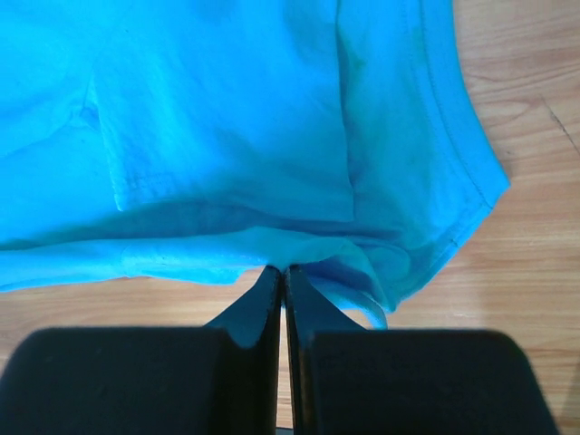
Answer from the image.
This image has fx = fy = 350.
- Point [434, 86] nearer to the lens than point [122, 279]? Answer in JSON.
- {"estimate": true}
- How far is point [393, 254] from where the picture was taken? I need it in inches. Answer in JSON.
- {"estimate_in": 9.1}
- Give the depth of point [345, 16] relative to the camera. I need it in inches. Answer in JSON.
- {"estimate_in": 6.6}
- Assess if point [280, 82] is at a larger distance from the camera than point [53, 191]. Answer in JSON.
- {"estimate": false}
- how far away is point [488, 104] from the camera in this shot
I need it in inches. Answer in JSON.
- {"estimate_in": 7.0}
